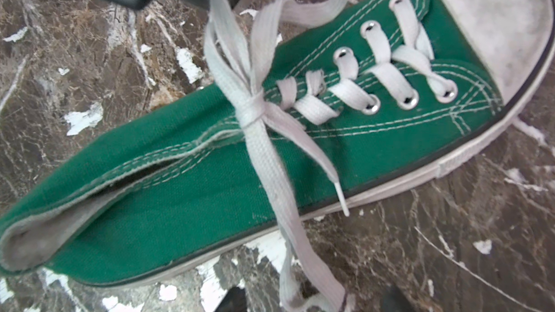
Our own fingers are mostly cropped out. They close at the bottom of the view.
Q1. What's the sideways correction so the jaws line up with the shoe located at column 327, row 122? Tell me briefly.
A1. 0.8 cm to the right, roughly.

Q2. How far must the end effector travel sideways and vertically to aim directly at the knot located at column 249, row 112? Answer in a sentence.
A2. Slide 2.0 cm to the left and 4.6 cm up.

Q3. How much space is there between your fingertips and the scuffed white toe cap located at column 498, row 0? Answer in a sentence.
A3. It's 14.5 cm.

Q4. Is the shoe located at column 327, row 122 still farther away than 10 cm along the line the tool tip is pointing?
A4. No

Q5. Should the arm shift up or down, in the image from its camera, to be aimed at the shoe located at column 327, row 122? Tell me briefly.
A5. Looks like up.

Q6. Along the approach axis only, how far from the fingertips to the knot located at column 249, row 112? Tell me briefly.
A6. Around 3.4 cm forward.

